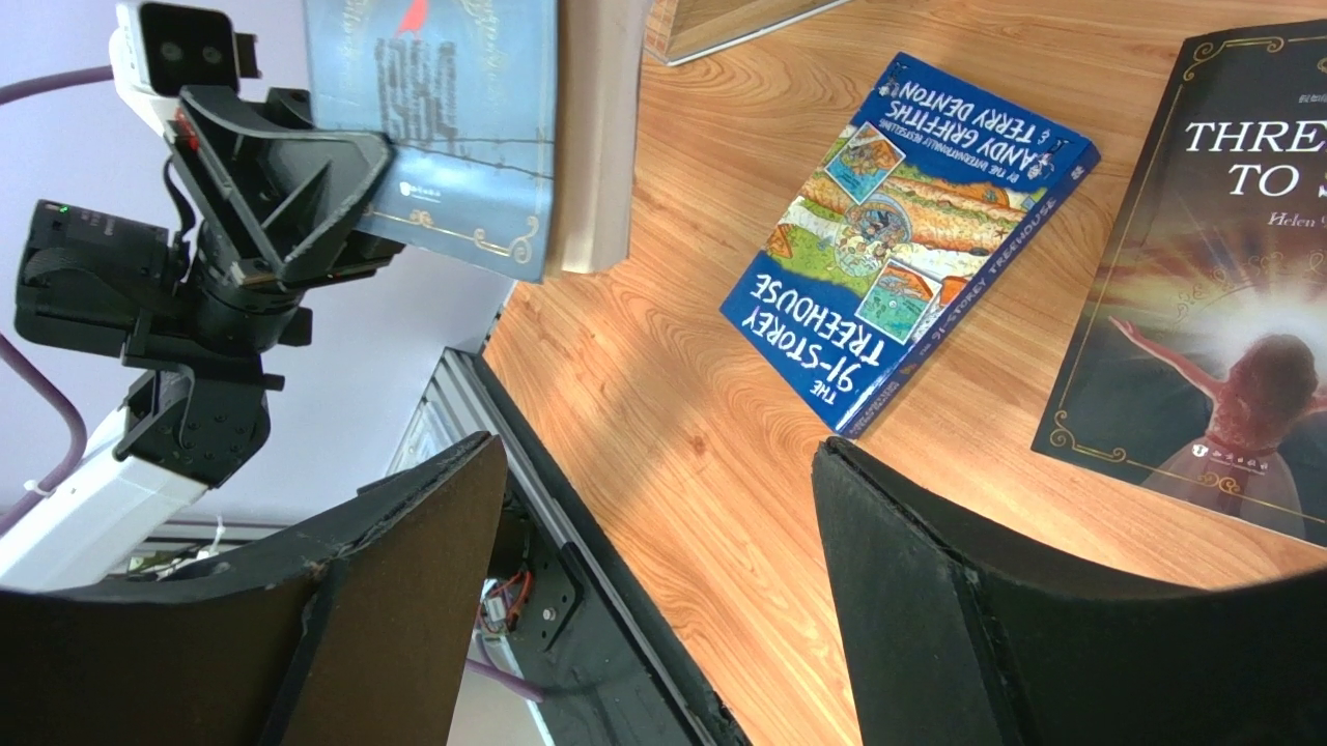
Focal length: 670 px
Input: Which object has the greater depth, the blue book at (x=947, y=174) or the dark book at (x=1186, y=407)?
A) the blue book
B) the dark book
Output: A
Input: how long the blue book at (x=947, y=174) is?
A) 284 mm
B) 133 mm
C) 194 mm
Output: C
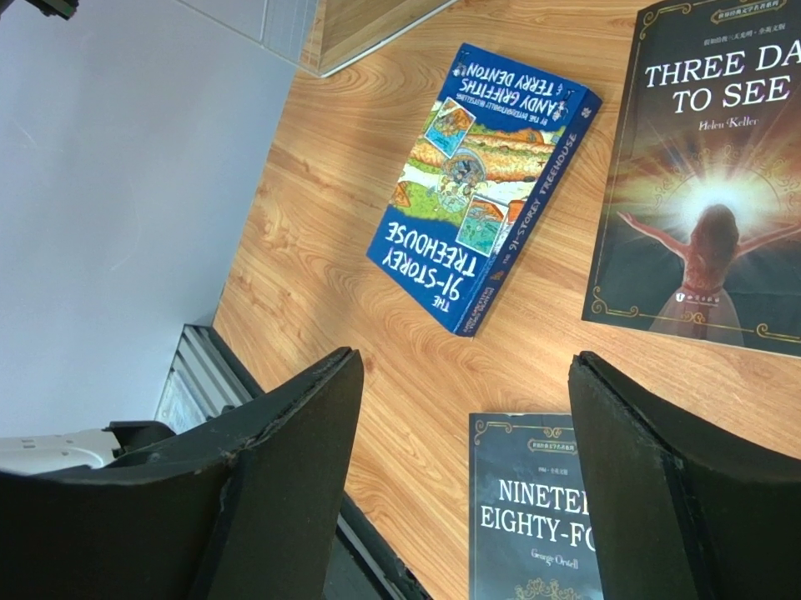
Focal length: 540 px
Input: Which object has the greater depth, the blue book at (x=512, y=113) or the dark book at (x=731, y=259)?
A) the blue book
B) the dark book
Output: A
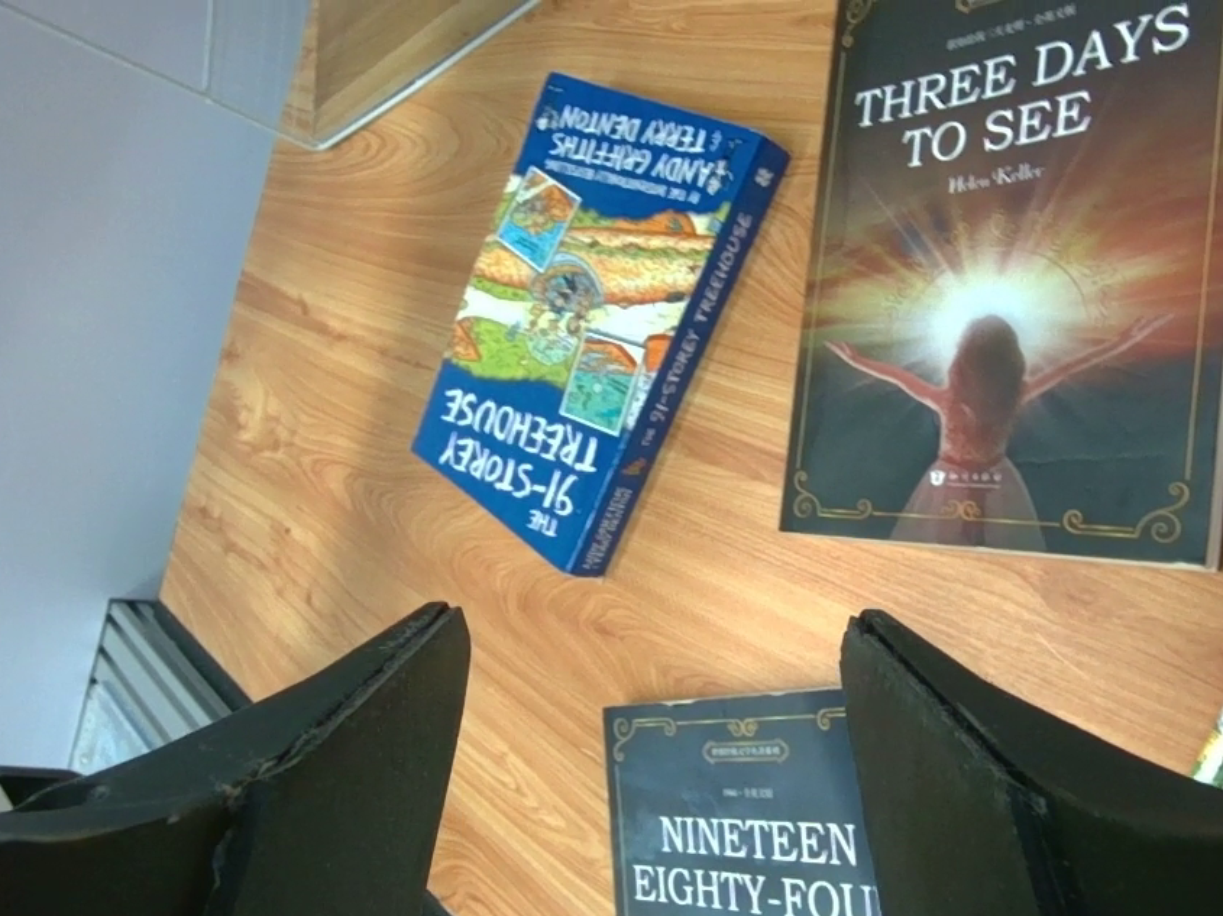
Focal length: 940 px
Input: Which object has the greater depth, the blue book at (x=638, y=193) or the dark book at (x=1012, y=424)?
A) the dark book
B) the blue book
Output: B
